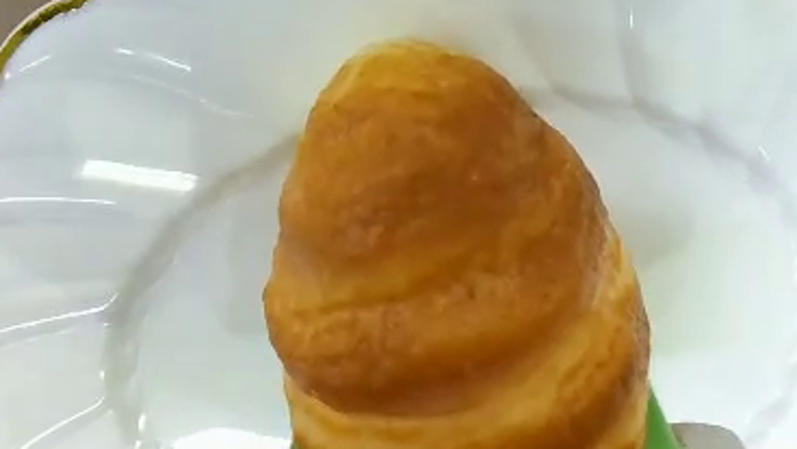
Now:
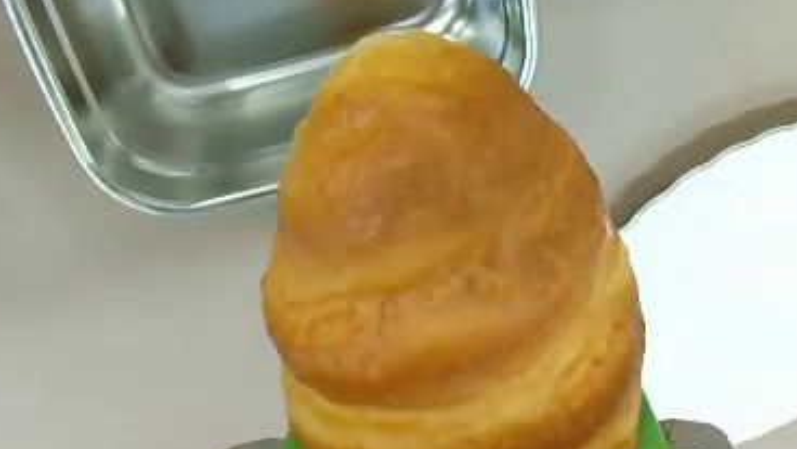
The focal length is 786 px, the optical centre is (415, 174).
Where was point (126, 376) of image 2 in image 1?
out of view
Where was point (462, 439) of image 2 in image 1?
moved
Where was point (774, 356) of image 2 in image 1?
out of view
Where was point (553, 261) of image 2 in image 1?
moved
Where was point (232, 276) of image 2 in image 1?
out of view
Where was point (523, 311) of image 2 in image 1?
moved
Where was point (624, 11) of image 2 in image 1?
out of view
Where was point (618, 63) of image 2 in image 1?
out of view
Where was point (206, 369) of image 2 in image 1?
out of view
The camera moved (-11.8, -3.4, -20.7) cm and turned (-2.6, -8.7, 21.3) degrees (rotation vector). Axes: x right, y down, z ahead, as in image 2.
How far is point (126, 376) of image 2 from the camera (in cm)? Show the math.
Match in image 1: out of view, so can't triangulate
Estimated depth ≈ 32.3 cm
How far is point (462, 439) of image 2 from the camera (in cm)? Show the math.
Match in image 1: it moved, so can't triangulate
Estimated depth ≈ 9.4 cm
